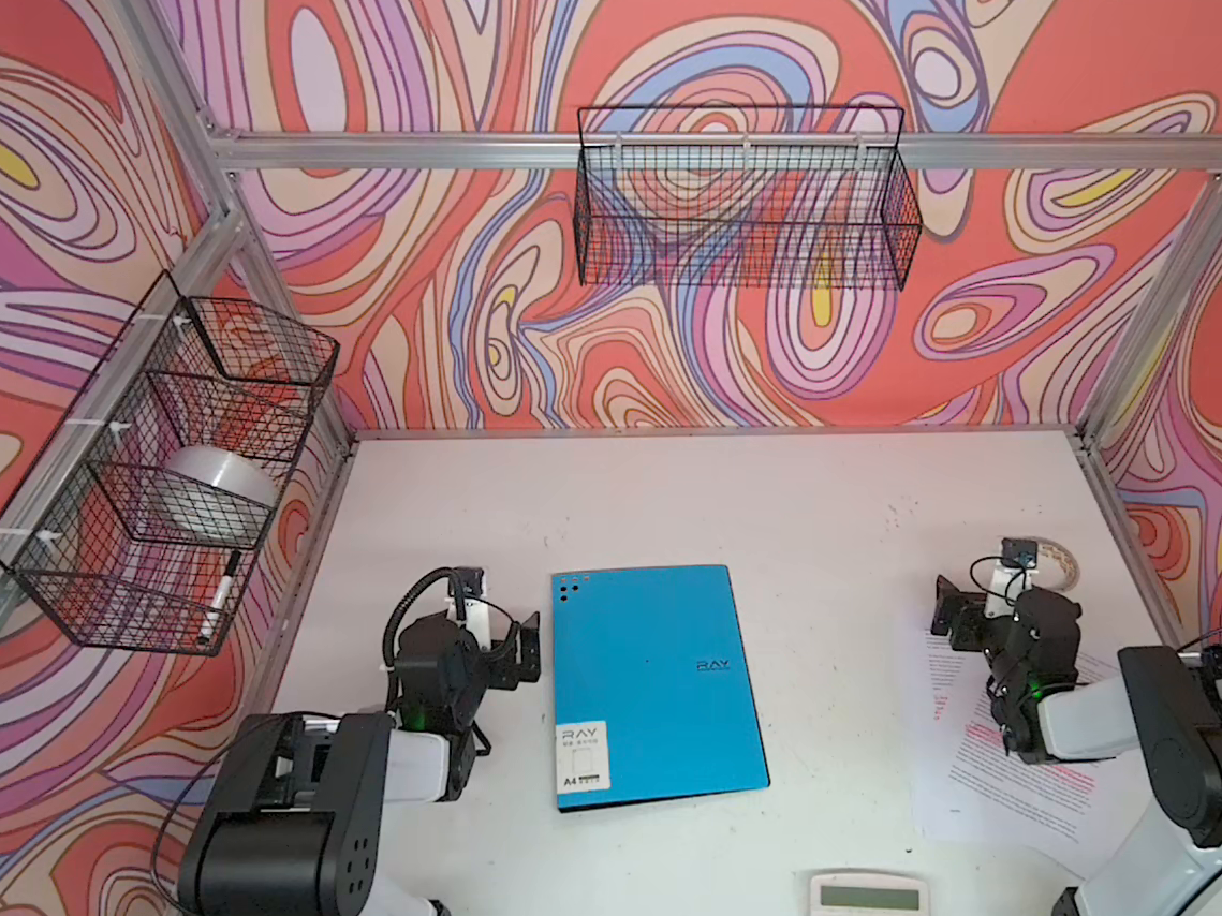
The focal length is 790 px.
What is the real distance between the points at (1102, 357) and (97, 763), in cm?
136.1
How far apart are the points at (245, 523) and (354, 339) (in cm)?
47.0
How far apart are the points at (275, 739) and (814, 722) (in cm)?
61.1
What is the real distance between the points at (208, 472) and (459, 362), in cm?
47.3
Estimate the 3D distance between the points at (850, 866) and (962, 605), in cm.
30.8
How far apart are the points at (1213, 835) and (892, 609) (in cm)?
54.1
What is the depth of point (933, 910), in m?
0.798
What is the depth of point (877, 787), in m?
0.887
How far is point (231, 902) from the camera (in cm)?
44.2
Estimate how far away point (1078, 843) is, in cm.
83.6
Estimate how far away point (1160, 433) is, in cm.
112.3
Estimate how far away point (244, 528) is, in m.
0.750
